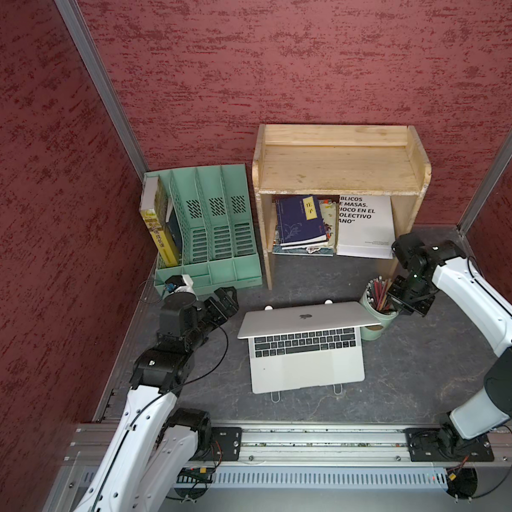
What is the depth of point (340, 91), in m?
0.866
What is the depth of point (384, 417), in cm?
80.0
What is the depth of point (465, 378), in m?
0.865
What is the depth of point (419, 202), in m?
0.738
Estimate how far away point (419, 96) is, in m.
0.880
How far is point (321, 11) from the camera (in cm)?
72.4
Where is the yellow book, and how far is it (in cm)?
(153, 205), 91.2 cm
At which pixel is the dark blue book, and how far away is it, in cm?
(300, 220), 90.8 cm
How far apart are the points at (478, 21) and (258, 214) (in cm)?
70.6
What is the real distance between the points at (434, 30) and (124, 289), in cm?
113.9
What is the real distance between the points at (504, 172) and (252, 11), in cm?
89.9
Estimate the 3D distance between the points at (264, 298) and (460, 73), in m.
0.860
